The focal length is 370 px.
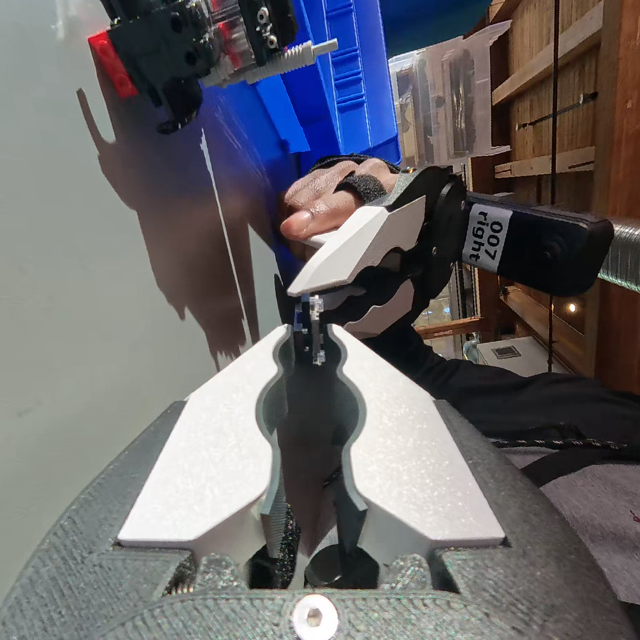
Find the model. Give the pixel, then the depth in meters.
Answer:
(196, 19), 0.123 meters

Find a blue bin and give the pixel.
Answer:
(325,67)

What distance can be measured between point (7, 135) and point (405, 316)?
201 mm

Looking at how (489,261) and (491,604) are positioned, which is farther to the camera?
(489,261)

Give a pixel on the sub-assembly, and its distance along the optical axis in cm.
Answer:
(313, 308), 14.3 cm

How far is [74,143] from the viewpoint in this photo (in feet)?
0.351

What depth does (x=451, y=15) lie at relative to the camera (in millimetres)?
566

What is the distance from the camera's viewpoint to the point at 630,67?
3.165 metres

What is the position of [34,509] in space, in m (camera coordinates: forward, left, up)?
(0.071, 0.059, -0.039)

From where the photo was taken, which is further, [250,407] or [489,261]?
[489,261]

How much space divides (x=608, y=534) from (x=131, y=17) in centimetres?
30.9

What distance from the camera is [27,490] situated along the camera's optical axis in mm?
71

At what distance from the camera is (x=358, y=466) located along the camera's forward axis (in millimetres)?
74

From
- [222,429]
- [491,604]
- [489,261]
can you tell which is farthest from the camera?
[489,261]

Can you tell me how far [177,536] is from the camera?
0.195 ft

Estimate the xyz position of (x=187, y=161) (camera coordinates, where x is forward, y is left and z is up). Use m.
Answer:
(0.172, 0.057, 0.066)

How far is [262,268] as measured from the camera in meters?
0.245

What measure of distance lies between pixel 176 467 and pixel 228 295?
120 mm

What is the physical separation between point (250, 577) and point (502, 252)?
9.14 inches

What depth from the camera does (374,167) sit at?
252 millimetres
